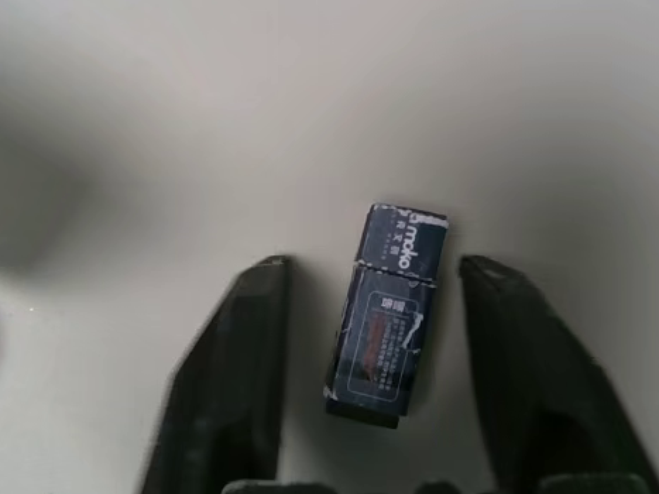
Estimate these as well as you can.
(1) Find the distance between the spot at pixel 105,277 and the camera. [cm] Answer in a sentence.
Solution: That's 11.7 centimeters.
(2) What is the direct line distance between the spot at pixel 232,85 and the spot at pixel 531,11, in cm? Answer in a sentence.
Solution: The distance is about 6.6 centimeters.
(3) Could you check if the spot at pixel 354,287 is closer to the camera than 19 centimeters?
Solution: yes
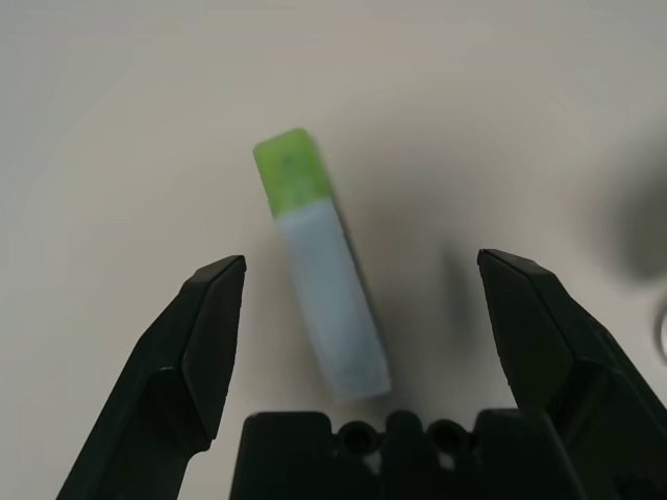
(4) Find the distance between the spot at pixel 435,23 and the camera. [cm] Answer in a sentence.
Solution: That's 17.9 centimeters.
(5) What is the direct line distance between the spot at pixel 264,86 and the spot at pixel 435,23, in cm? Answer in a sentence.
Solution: The distance is about 8.1 centimeters.
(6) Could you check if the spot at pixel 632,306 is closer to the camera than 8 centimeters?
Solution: no
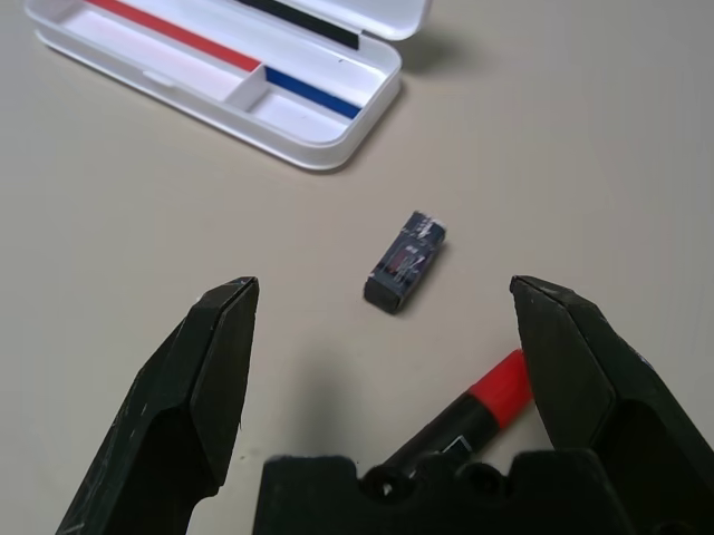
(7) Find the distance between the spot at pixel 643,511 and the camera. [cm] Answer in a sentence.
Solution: That's 7.2 centimeters.
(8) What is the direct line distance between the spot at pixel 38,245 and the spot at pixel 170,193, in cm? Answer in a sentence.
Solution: The distance is about 5.6 centimeters.
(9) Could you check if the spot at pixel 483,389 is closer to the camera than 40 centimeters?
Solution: yes
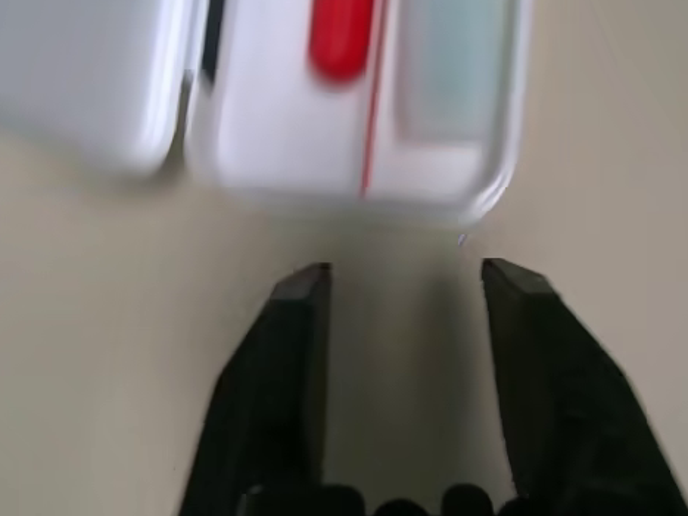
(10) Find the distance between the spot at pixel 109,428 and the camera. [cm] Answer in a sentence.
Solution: That's 16.0 centimeters.
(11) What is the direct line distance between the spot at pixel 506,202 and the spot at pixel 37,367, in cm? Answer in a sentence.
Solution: The distance is about 13.7 centimeters.
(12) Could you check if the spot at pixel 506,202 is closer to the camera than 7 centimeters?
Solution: no
